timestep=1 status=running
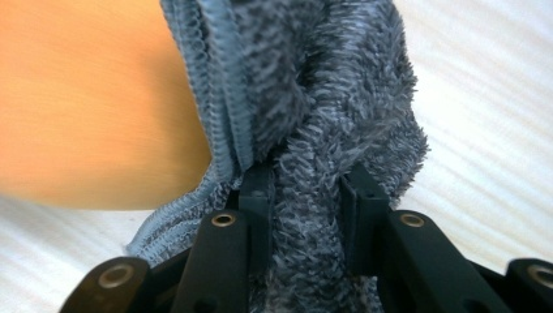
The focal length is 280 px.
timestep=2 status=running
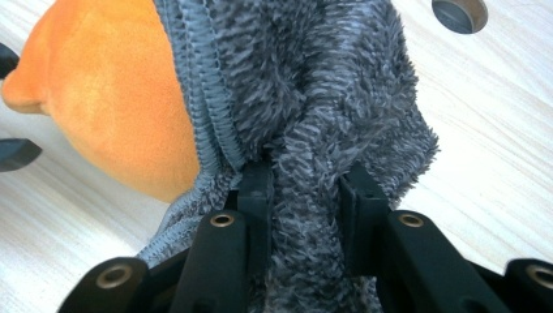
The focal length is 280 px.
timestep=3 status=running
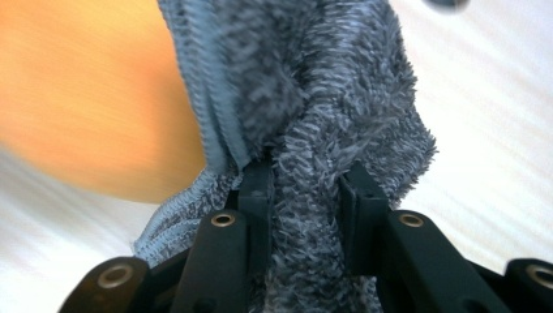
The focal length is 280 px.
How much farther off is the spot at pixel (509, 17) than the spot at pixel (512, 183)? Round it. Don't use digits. three centimetres
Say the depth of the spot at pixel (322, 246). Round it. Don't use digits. eight centimetres
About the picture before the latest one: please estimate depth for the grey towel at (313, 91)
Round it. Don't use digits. eight centimetres
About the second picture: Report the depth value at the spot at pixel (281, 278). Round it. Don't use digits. eight centimetres
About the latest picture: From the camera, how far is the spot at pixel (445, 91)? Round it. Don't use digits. twenty centimetres
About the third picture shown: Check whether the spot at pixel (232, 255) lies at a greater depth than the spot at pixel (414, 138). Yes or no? no
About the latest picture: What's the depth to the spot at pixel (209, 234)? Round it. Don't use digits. six centimetres
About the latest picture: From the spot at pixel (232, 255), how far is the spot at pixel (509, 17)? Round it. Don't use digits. twenty-nine centimetres
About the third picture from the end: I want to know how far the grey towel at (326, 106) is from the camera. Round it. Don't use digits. eight centimetres
